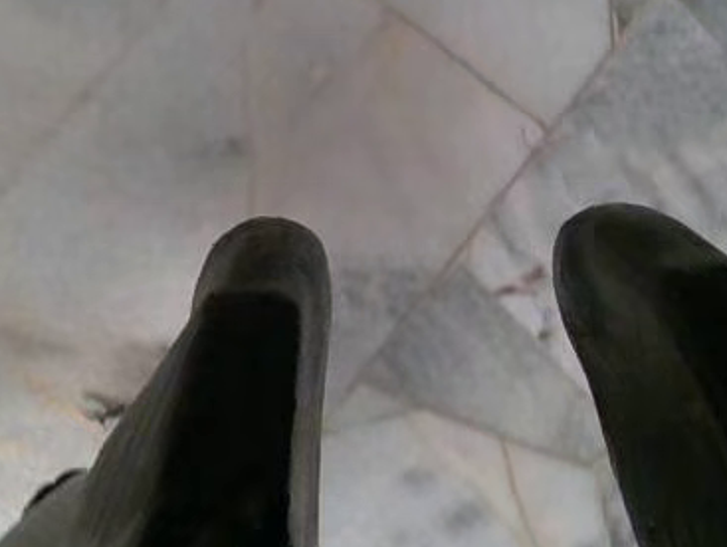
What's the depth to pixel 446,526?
~25.7 in
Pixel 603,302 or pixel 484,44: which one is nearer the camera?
pixel 603,302
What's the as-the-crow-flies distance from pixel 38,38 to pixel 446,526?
~20.0 in
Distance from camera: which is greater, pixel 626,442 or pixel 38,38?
pixel 38,38
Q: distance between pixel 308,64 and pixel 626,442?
~23.2 in
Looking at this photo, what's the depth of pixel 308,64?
~25.1 in
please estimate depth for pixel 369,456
~25.5 in
